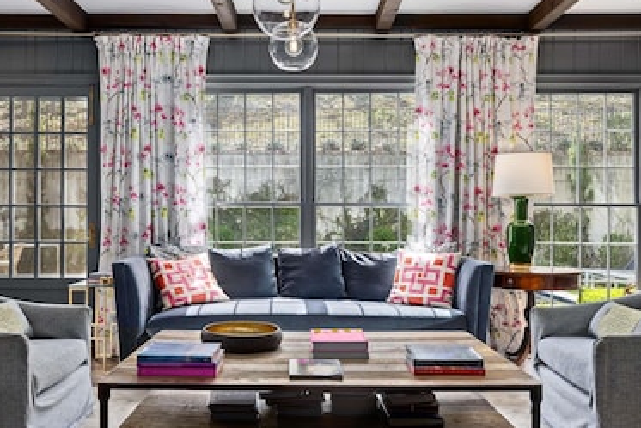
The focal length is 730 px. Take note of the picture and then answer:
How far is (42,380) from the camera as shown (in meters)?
2.99

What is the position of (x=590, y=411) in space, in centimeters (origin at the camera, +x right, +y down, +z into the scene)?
(111, 81, 300)

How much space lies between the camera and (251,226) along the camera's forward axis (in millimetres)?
5812

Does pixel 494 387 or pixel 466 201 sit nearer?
pixel 494 387

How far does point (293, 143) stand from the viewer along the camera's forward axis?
19.0ft

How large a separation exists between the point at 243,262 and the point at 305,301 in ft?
1.77

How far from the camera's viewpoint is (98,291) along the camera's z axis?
5358mm

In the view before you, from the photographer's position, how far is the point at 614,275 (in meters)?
5.84

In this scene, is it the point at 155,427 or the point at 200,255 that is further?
the point at 200,255

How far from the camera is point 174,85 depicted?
557 centimetres

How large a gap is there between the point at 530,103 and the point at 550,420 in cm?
283

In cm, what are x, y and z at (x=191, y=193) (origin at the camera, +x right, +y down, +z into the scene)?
(-97, -15, 550)

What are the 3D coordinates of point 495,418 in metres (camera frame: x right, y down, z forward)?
(0.73, 0.86, 3.04)

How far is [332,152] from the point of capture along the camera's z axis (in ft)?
19.0

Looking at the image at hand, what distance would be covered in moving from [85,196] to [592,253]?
4.07 metres

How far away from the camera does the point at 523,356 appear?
16.6 feet

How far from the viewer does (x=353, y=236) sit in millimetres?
5826

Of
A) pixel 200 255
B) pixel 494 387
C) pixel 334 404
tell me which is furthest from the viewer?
pixel 200 255

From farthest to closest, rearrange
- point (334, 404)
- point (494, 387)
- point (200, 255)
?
point (200, 255) → point (334, 404) → point (494, 387)

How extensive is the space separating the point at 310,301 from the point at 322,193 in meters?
1.20

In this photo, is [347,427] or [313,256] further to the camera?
[313,256]

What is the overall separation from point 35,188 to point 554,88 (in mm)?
4181

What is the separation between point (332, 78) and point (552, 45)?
174 centimetres
